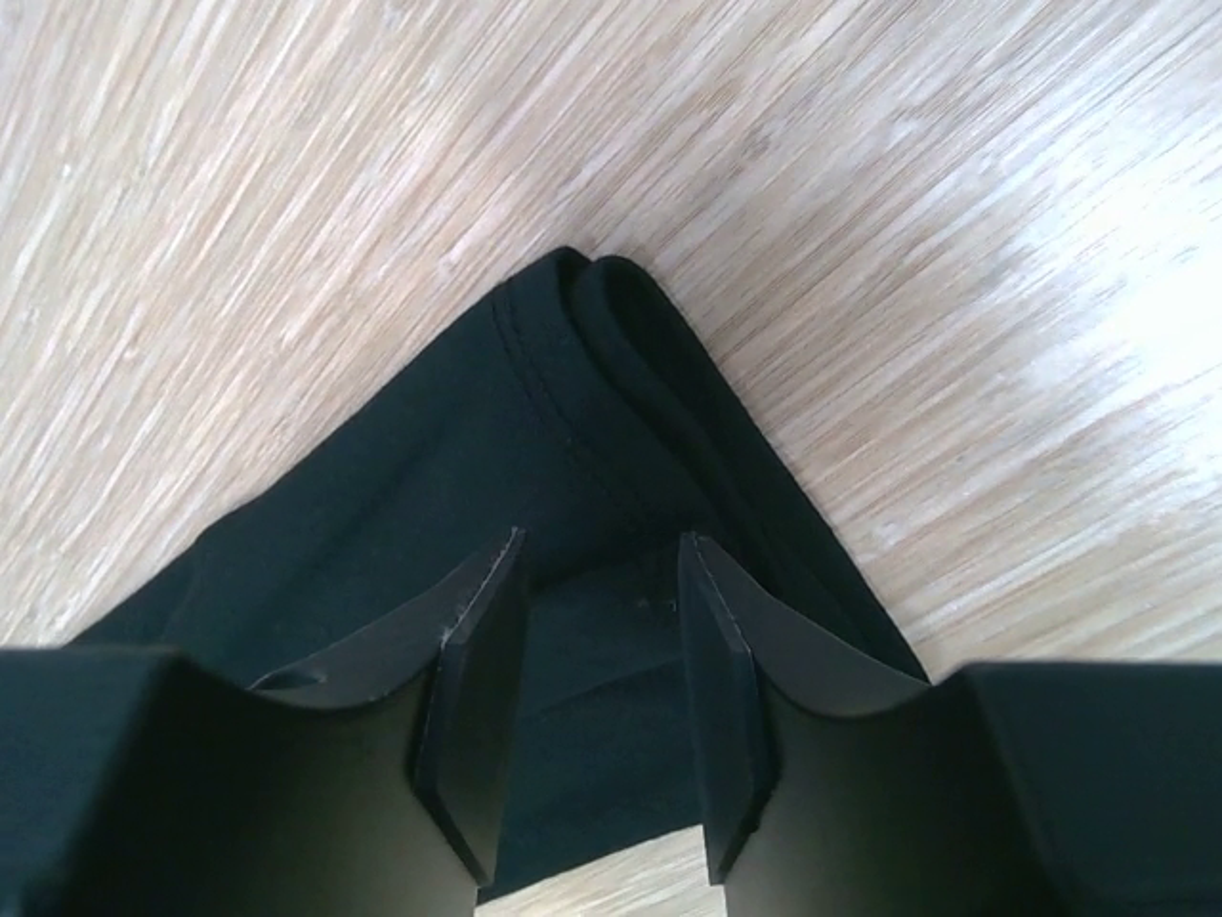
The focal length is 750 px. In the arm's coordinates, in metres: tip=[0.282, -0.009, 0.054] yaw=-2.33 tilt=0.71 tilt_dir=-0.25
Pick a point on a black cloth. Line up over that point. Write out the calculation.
Black cloth: pixel (569, 415)
Spot straight below the gripper: (654, 499)
Offset right in the image ≈ -0.021 m
Offset up in the image ≈ 0.019 m
Image right, in the arm's axes = (cos(yaw), sin(yaw)) = (cos(-2.33), sin(-2.33)) = (-0.688, -0.725)
Image up, in the arm's axes = (-sin(yaw), cos(yaw)) = (0.725, -0.688)
Move = offset right × image right + offset up × image up = -0.021 × (-0.688, -0.725) + 0.019 × (0.725, -0.688) = (0.028, 0.002) m
Goal = tip + move = (0.282, -0.009) + (0.028, 0.002) = (0.310, -0.007) m
Length of the move = √(0.028² + 0.002²) = 0.028 m
Lined up already (within 0.02 m)? 0.028 ≥ 0.02, so no
